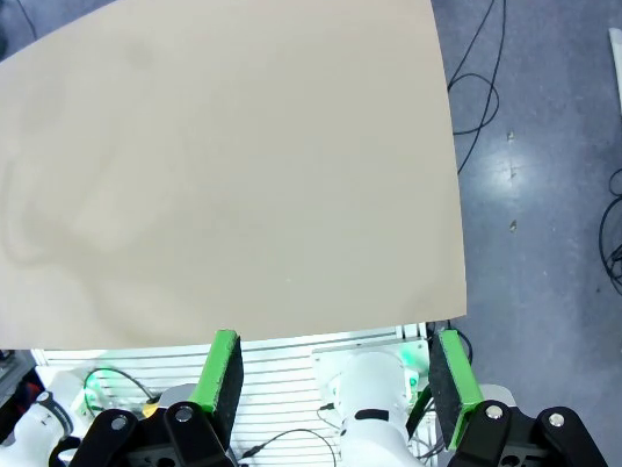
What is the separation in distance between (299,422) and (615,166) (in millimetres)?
1456

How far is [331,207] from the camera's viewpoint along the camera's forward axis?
606 mm

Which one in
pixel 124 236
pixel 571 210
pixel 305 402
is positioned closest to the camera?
pixel 124 236

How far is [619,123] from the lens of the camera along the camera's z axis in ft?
4.163

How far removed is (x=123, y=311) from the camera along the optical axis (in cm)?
71.7

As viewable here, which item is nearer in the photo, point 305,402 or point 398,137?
point 398,137

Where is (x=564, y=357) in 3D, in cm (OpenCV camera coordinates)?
(113.4, 55.4, 159.1)

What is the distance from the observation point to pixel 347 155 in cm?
57.9

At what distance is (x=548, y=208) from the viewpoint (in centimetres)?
141.5

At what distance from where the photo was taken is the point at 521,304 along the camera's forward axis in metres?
1.544

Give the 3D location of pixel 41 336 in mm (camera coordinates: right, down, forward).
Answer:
(-598, 224, 777)

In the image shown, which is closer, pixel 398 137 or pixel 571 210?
pixel 398 137

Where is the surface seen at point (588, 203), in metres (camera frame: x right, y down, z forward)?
(1.076, -0.118, 1.382)

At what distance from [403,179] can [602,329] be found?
1591 millimetres

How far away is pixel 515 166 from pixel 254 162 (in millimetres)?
1148

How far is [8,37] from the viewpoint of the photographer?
145.9 cm

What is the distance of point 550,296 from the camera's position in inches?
59.72

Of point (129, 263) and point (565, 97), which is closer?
point (129, 263)

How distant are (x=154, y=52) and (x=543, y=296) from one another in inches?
63.40

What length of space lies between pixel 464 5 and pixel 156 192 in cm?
122.1

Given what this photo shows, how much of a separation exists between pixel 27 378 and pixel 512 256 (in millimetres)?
2419

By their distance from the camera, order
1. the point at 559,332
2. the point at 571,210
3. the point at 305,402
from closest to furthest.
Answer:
the point at 305,402 < the point at 571,210 < the point at 559,332

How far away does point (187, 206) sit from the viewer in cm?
63.6
